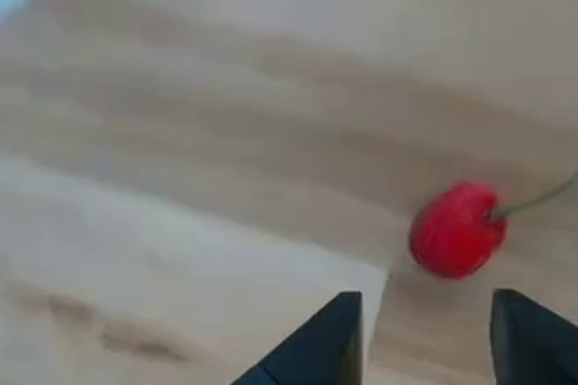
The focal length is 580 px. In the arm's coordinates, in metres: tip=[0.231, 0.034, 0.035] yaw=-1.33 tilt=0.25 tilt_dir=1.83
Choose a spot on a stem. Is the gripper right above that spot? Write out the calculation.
Stem: pixel (564, 186)
Going straight down, the gripper lands at: (457, 234)
Error right in the picture ~ 0.025 m
Error up in the picture ~ 0.012 m
Picture right, in the arm's axes = (cos(yaw), sin(yaw)) = (cos(-1.33), sin(-1.33)) = (0.238, -0.971)
Picture up, in the arm's axes = (-sin(yaw), cos(yaw)) = (0.971, 0.238)
Move = error right * picture right + error up * picture up = 0.025 * (0.238, -0.971) + 0.012 * (0.971, 0.238) = (0.018, -0.021) m
Goal = tip + move = (0.231, 0.034) + (0.018, -0.021) = (0.249, 0.013) m
Distance to move = sqrt(0.018**2 + (-0.021)**2) = 0.028 m
Lined up (within 0.02 m)? 0.028 >= 0.02, so no
